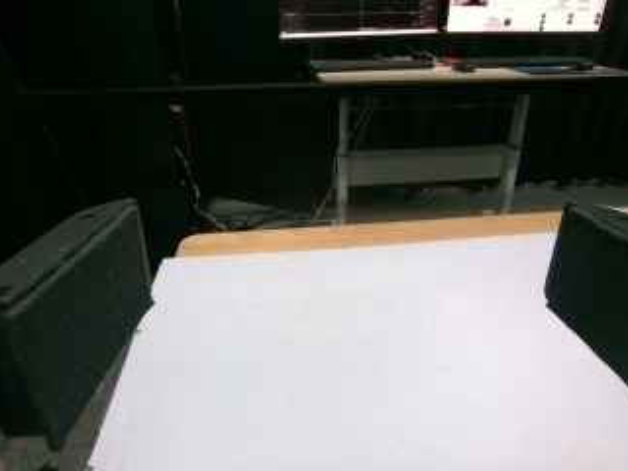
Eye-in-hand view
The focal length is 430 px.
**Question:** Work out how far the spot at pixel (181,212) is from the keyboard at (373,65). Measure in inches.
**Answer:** 35.7 inches

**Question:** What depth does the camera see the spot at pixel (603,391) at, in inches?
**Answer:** 11.6 inches

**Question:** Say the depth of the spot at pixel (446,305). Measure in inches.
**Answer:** 15.5 inches

